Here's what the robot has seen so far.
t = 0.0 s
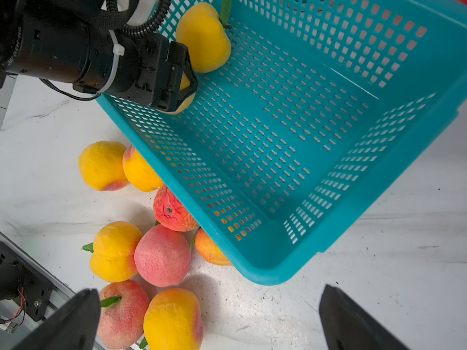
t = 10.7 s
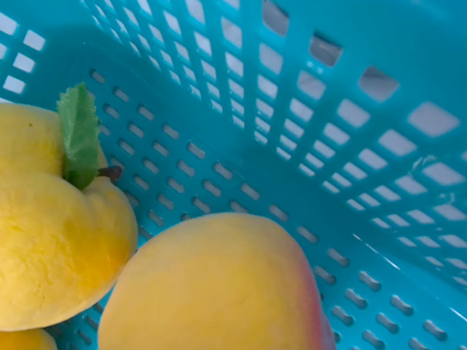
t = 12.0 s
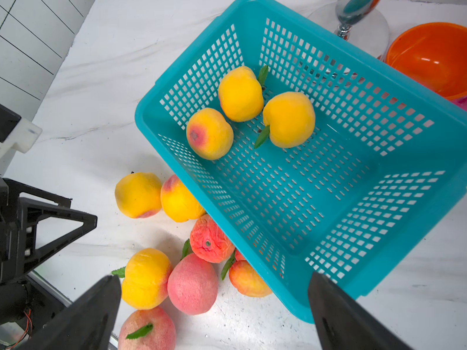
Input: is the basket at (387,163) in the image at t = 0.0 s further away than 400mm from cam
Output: no
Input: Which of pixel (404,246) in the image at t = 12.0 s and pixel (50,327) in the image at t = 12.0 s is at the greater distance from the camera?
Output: Pixel (404,246) in the image at t = 12.0 s sits farther back.
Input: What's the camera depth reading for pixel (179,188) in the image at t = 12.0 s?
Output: 286mm, roughly.
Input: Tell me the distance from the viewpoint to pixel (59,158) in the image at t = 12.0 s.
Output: 418mm or so.
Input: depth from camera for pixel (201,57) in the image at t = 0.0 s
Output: 311mm from the camera.
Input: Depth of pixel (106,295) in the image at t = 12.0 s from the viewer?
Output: Around 80mm.
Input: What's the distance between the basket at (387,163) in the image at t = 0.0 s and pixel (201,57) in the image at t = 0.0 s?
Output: approx 245mm
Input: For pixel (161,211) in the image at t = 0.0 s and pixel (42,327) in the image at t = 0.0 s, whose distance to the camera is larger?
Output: pixel (161,211) in the image at t = 0.0 s
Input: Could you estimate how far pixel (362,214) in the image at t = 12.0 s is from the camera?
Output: About 276mm from the camera.
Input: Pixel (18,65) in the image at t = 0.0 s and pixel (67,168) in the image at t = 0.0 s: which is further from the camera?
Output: Pixel (67,168) in the image at t = 0.0 s, I'd say.
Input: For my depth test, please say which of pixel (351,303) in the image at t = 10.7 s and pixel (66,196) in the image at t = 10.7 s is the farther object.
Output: Pixel (351,303) in the image at t = 10.7 s.
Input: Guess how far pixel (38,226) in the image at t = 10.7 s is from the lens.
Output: Maybe 101mm.
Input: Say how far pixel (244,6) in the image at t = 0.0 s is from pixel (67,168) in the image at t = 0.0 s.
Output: 420mm
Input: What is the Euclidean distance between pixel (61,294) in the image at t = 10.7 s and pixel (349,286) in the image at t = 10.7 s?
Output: Roughly 111mm in a straight line.
